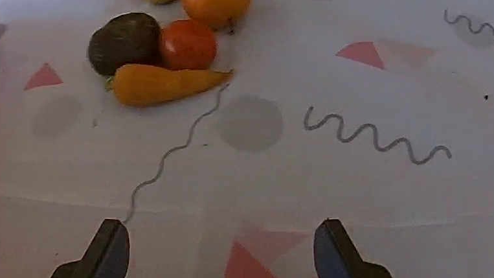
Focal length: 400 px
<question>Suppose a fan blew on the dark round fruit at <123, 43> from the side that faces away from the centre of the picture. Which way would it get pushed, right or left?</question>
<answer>right</answer>
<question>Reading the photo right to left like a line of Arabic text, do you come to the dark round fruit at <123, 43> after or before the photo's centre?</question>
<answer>after</answer>
